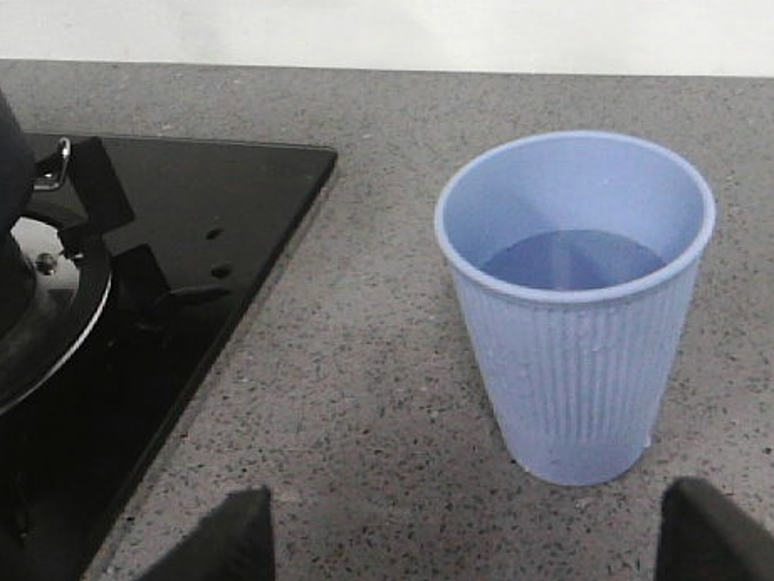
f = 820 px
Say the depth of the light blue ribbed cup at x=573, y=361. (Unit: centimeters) Around 23.5 centimeters.
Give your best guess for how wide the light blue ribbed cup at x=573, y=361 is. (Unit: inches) 2.9 inches
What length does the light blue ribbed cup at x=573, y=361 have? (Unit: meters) 0.114 meters end to end.
